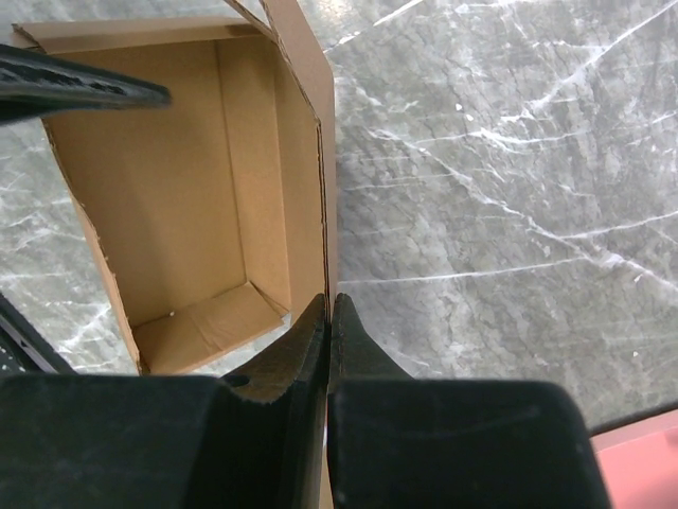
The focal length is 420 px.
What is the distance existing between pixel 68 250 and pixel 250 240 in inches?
5.45

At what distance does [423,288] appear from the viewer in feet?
1.076

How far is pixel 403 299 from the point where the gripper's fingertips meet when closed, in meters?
0.189

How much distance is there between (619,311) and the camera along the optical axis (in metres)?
0.345

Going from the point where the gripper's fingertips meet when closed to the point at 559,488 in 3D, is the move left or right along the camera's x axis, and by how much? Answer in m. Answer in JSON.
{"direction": "right", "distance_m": 0.020}

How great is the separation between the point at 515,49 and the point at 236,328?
0.255 metres

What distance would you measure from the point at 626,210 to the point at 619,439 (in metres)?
0.214

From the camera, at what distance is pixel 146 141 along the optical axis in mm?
221

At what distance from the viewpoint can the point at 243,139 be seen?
9.64 inches

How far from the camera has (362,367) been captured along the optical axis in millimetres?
82

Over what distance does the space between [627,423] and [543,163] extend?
0.281 m

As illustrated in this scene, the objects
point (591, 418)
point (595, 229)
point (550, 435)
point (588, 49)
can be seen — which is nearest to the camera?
point (550, 435)

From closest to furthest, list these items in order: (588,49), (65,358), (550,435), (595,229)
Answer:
(550,435) < (588,49) < (595,229) < (65,358)

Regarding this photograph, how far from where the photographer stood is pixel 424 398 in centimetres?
3.2

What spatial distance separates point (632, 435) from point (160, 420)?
0.461 metres

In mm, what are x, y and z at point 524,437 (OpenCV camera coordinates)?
(13, 14, 30)

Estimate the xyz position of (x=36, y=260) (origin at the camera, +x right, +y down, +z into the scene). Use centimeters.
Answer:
(-22.9, 0.6, 30.4)

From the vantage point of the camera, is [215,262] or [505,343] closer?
[215,262]

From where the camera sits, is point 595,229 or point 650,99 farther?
point 595,229

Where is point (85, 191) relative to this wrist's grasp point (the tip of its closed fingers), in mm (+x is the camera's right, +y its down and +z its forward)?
(-123, -48, 54)

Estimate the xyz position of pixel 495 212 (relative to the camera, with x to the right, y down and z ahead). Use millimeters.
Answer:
(109, -29, 306)

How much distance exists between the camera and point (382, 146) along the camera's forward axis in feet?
0.930

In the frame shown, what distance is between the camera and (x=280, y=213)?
260 mm

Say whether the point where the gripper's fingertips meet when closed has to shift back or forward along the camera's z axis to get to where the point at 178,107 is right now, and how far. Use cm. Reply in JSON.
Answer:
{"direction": "forward", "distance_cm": 7.5}

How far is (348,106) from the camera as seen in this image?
27.2 cm

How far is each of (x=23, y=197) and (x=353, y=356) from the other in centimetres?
30.6

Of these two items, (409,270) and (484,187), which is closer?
(484,187)
